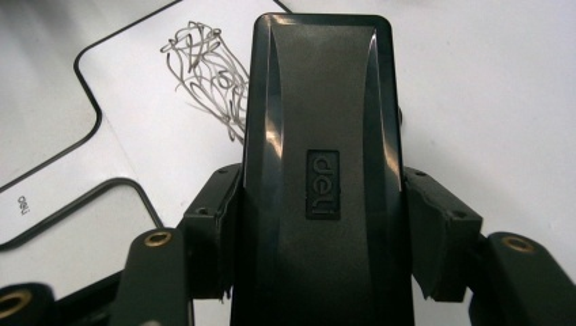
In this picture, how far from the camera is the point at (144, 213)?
17 cm.

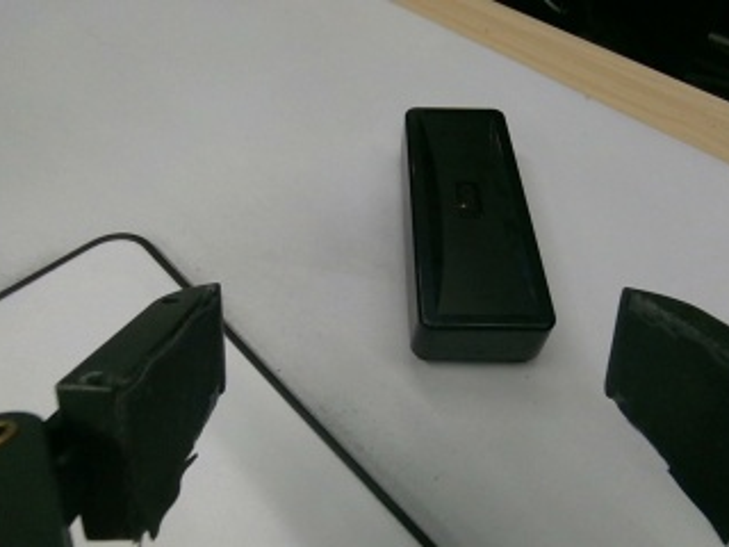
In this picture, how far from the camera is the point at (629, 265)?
22 cm.

